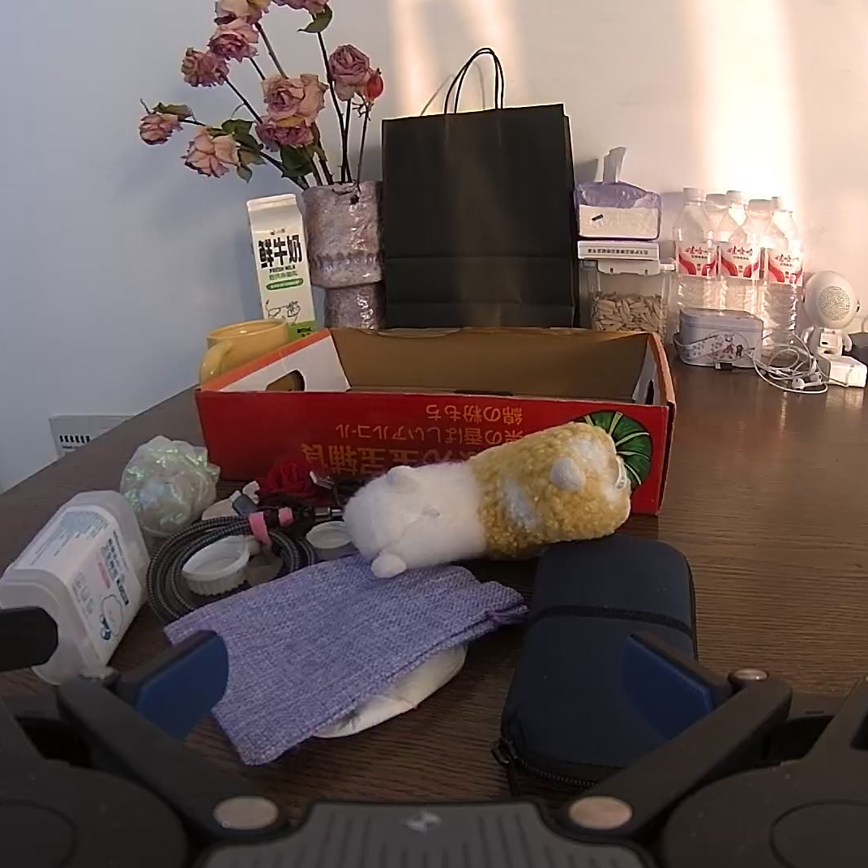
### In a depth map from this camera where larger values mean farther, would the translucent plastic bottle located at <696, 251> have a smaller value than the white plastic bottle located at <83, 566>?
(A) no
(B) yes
(A)

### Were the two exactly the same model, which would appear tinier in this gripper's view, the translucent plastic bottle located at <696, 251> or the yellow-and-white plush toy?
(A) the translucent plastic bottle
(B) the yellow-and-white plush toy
(A)

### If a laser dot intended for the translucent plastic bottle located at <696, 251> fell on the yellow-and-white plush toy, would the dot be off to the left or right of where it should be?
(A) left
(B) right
(A)

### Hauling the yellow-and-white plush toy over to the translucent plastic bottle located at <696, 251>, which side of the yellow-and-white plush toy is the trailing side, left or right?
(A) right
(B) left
(B)

